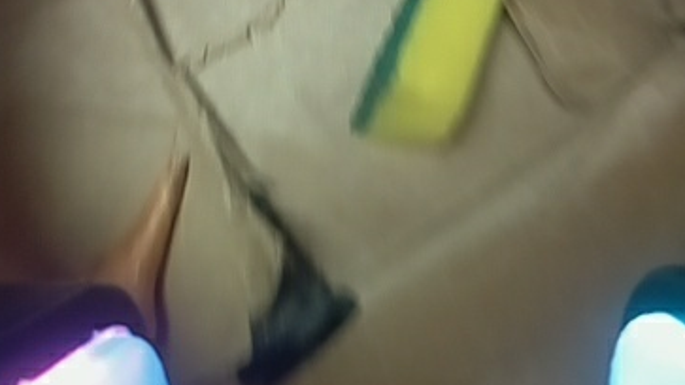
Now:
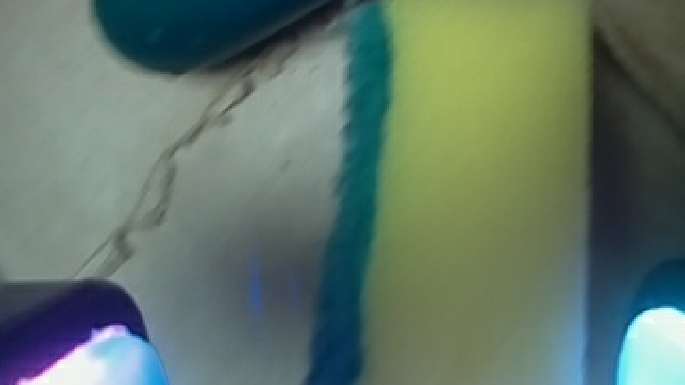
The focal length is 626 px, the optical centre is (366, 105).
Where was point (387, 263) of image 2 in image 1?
[401, 44]
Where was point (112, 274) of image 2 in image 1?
[236, 48]
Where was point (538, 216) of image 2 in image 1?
[457, 42]
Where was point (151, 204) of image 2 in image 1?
[267, 18]
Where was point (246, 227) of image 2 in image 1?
[313, 39]
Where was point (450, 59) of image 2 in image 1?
out of view
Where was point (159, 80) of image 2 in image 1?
out of view
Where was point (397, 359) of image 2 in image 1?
[396, 79]
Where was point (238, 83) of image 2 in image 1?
out of view
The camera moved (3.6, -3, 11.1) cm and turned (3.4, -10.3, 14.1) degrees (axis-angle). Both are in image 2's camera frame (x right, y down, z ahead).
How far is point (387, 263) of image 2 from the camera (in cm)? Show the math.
Same point in image 1: (401, 44)
Lens distortion: small
With the camera's turn undone = (401, 44) rotated by (-3.4, 10.3, -14.1) degrees = (503, 59)
Parallax in y = 59 − 263 = -204 px
Pixels from centre = 59 − 105 = -46 px
Depth = (focal length × move down − pixels from centre × move ahead) / parallax = (626 × (-3) − (-46) × 11.1) / (-204) = (-1878 − (-510.6)) / (-204) = -1367.4 / (-204) = 6.7 cm
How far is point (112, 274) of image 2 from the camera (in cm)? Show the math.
Same point in image 1: (236, 48)
Lens distortion: small
With the camera's turn undone = (236, 48) rotated by (-3.4, 10.3, -14.1) degrees = (344, 105)
Parallax in x = 344 − 112 = 232 px
Pixels from centre = 344 − 366 = -22 px
Depth = (focal length × move right − pixels from centre × move ahead) / parallax = (626 × 3.6 − (-22) × 11.1) / 232 = (2253.6 − (-244.2)) / 232 = 2497.8 / 232 = 10.8 cm
